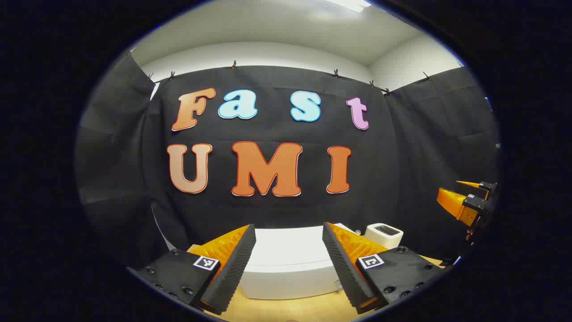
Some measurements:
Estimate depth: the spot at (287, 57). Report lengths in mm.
1014
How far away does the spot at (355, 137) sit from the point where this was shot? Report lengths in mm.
801
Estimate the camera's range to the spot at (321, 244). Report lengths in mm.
383
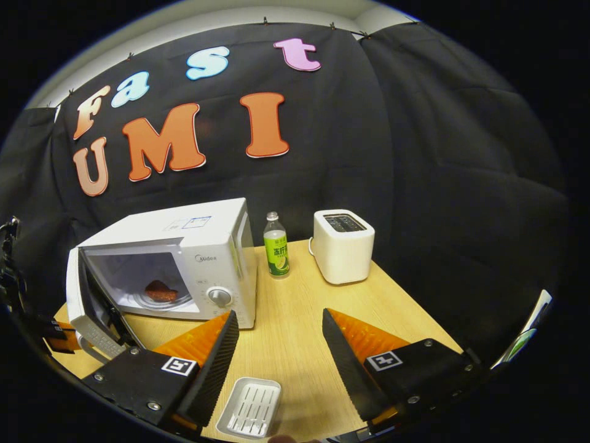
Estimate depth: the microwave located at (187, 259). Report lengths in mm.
276
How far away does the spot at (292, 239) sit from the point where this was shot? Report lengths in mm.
787
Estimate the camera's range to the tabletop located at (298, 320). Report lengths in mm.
391
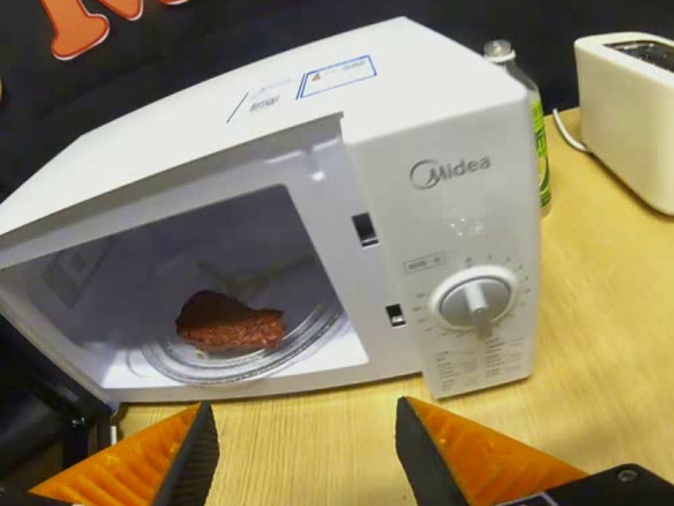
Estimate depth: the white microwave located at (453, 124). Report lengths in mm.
162
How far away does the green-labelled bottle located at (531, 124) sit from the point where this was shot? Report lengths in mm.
162
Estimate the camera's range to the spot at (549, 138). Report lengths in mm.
580
